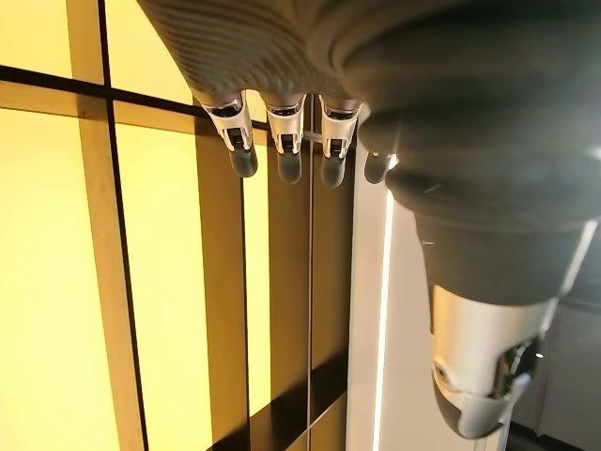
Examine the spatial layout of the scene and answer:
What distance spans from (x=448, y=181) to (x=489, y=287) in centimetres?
2.6

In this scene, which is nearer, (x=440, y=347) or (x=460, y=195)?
(x=460, y=195)

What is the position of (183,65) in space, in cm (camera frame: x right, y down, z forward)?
(-3.7, -5.4, 8.9)

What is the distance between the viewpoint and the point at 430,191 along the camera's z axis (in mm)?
63

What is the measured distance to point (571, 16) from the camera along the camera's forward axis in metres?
0.042

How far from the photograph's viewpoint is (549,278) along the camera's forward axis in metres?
0.064

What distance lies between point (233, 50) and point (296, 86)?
0.022 m

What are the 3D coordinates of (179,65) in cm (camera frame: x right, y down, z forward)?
(-3.9, -5.4, 9.1)

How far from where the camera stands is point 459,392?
0.278 ft

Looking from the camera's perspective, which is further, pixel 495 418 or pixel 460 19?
pixel 495 418

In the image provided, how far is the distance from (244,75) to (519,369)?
0.113 m

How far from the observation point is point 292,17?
6.2 cm

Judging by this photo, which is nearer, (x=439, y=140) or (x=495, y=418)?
(x=439, y=140)

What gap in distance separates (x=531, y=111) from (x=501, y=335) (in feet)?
0.168

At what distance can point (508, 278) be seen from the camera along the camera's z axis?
0.213 ft

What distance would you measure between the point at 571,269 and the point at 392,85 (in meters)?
0.055

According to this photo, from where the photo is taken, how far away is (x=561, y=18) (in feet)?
0.139

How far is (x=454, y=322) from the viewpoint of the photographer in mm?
77

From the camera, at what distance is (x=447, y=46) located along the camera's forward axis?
1.91 inches

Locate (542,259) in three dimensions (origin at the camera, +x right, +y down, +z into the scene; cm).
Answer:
(4.9, 0.4, 6.2)

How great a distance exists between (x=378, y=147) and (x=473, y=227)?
2.7 centimetres
